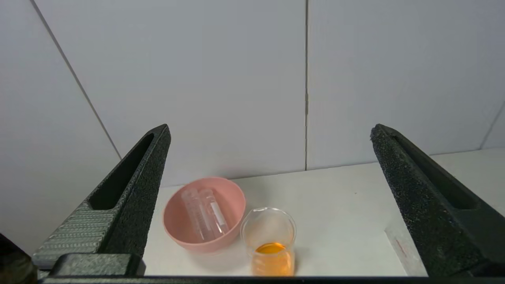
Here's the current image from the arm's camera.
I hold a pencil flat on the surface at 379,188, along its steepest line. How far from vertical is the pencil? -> About 90°
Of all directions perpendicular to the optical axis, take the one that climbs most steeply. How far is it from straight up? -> About 38°
